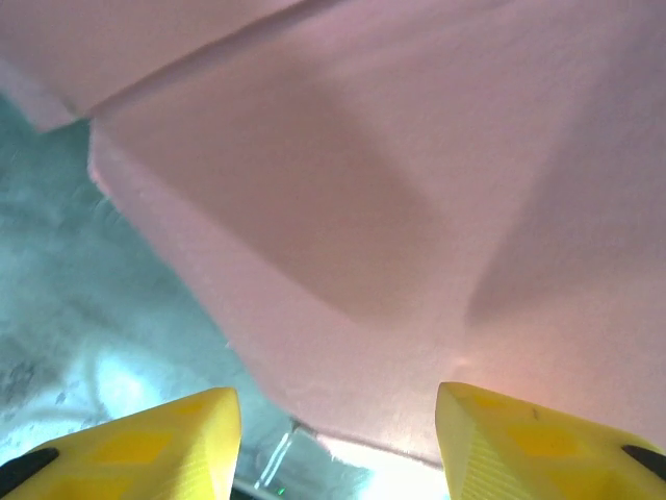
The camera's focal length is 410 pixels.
Query: Between the card at (395, 188) and the point at (69, 297), how far is it? A rough figure will do. Use a full sentence.
Result: Between the point at (69, 297) and the card at (395, 188), the distance is 23 centimetres.
Query: depth from camera for the card at (395, 188)
A rough figure will do. Use a full sentence.
Result: The z-distance from the camera to the card at (395, 188) is 7 centimetres.
Query: Estimate the distance between the camera and the point at (194, 247). A rough figure will do. Use a full sentence.
Result: The distance between the lens and the point at (194, 247) is 12 centimetres.
Query: Compute the depth of the point at (622, 325) in camera coordinates. A rough figure will do. Use a full sentence.
Result: Measured from the camera, the point at (622, 325) is 7 centimetres away.
Query: the depth at the point at (386, 67)? A rough figure will do. Use a full sentence.
Result: Looking through the camera, the point at (386, 67) is about 6 centimetres away.
Query: Given 10 centimetres, is the point at (69, 297) nearer the camera than that? True or false?
Result: False.
Query: Where along the depth axis is the point at (29, 147), counting from the camera? A rough figure will do. Use a full sentence.
Result: The distance from the camera to the point at (29, 147) is 13 centimetres.
Query: Which sits closer to the camera, the point at (72, 256) or the point at (428, 305), in this frame? Use a full sentence.
Result: Between the point at (72, 256) and the point at (428, 305), the one more in the foreground is the point at (428, 305).
